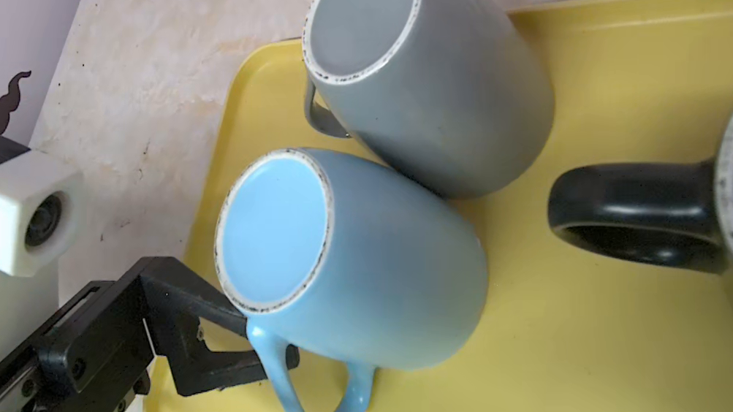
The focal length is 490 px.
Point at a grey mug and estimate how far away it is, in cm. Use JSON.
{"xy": [423, 76], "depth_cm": 17.1}
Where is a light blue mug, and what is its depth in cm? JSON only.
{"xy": [339, 258], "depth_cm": 16.4}
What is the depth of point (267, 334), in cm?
18.4
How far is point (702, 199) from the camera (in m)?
0.115
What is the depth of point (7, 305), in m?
0.182
